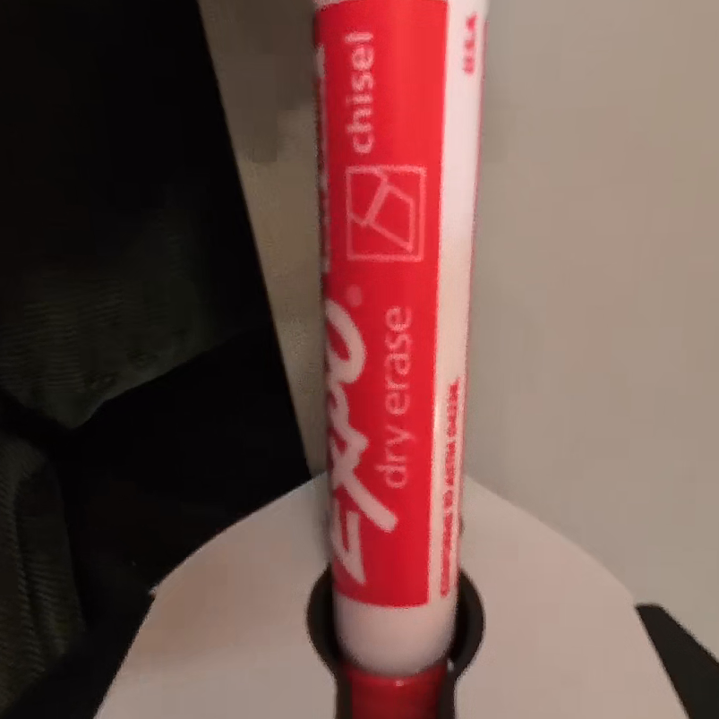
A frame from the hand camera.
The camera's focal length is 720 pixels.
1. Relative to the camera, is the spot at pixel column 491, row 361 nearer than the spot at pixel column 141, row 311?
Yep.
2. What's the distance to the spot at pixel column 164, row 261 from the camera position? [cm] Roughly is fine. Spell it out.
Twenty-seven centimetres.
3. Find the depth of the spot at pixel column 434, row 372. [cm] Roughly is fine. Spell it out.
Eight centimetres.
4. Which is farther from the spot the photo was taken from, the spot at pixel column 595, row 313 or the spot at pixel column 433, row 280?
The spot at pixel column 595, row 313.
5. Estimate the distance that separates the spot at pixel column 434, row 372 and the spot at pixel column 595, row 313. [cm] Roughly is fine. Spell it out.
Eight centimetres.
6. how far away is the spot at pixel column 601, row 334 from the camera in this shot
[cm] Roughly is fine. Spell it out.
Fifteen centimetres.
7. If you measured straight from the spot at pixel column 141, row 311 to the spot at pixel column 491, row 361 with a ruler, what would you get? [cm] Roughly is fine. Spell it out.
Sixteen centimetres.
